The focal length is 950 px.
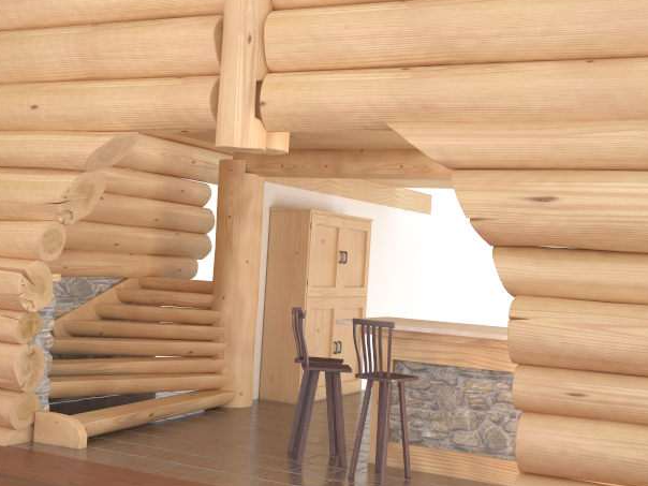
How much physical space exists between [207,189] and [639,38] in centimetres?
770

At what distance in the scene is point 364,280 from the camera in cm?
1316

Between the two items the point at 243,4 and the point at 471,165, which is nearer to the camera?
the point at 471,165

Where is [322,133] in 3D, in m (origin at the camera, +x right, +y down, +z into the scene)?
(-0.02, -1.08, 9.46)

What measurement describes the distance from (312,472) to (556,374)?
2.63 m

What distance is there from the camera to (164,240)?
12.0 metres

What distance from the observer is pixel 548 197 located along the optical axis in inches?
240

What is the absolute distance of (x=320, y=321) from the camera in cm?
1211

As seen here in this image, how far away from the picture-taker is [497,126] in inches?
252

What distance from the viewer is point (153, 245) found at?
11.8 meters

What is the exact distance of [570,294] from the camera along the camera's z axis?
619 centimetres

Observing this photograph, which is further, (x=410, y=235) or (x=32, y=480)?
(x=410, y=235)

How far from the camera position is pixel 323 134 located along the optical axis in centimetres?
953

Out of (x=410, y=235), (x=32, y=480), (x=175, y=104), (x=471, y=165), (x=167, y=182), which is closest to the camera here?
(x=471, y=165)

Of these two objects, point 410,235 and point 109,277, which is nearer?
point 109,277

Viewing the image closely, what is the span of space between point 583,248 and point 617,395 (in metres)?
0.97

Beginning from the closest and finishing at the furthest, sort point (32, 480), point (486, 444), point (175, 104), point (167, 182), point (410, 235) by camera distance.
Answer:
1. point (32, 480)
2. point (175, 104)
3. point (486, 444)
4. point (167, 182)
5. point (410, 235)

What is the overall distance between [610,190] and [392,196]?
944 centimetres

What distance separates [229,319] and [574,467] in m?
5.84

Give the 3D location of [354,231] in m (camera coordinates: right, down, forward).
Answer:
(0.41, -0.16, 12.88)

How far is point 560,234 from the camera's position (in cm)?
610

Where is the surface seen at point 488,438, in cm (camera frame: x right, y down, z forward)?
(139, 165, 802)

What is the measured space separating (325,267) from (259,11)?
5.37m
